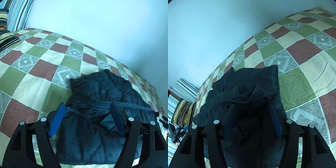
The distance from the camera to the wall seen at (113, 32) is 555mm.
Measured from the camera, the spot at (131, 23) is 455mm away.
The camera sees the spot at (40, 123) at a depth of 66mm.
The depth of the spot at (61, 65) is 337mm.
The spot at (77, 90) has a depth from the camera of 250mm.
Relative to the camera, the spot at (99, 63) sits at a depth of 493mm.
Seen from the camera, the spot at (61, 38) lies at a depth of 522mm.
Seen from the camera, the spot at (144, 110) lies at a depth of 338mm.
